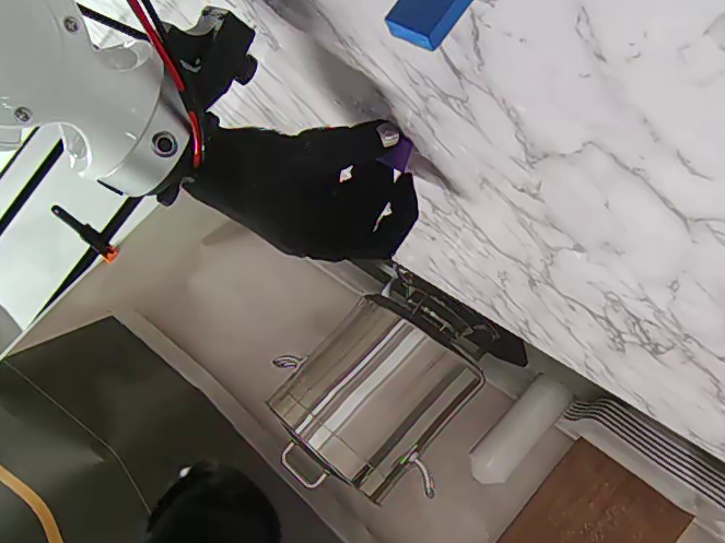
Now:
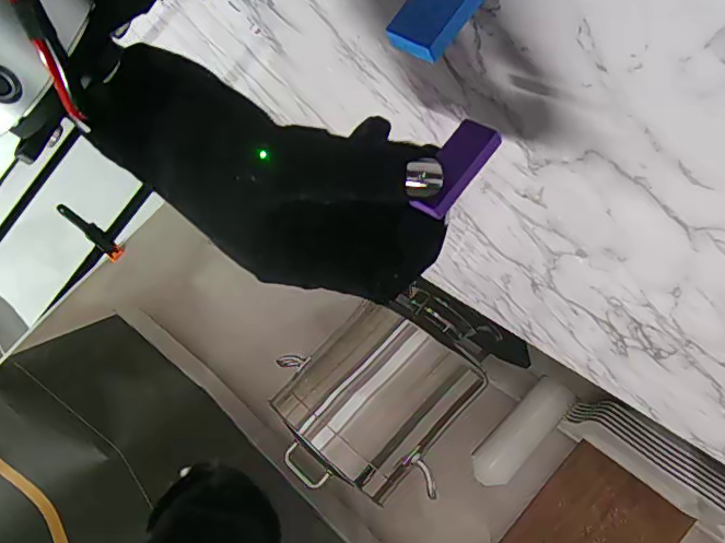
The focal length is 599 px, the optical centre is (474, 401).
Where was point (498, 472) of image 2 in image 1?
[495, 470]
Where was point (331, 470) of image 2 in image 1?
[329, 470]
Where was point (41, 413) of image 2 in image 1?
[35, 415]
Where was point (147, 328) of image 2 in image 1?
[142, 329]
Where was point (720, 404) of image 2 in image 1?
[717, 399]
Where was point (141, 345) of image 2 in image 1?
[137, 346]
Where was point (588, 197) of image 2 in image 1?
[586, 190]
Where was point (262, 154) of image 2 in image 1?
moved
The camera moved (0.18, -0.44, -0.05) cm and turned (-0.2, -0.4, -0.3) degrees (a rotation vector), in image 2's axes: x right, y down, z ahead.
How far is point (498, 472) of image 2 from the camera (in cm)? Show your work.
Match in image 1: (495, 470)
Lens distortion: small
Corrected for the turn = (495, 470) rotated by (0.2, 0.4, 0.3) degrees = (499, 468)
Shift in y = 468 − 472 = -4 px, too small to triangulate
Depth ≈ 75.4 cm
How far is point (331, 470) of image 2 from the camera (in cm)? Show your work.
Match in image 1: (329, 470)
Lens distortion: small
Corrected for the turn = (329, 470) rotated by (0.2, 0.4, 0.3) degrees = (333, 467)
Shift in y = 467 − 470 = -3 px, too small to triangulate
Depth ≈ 82.8 cm
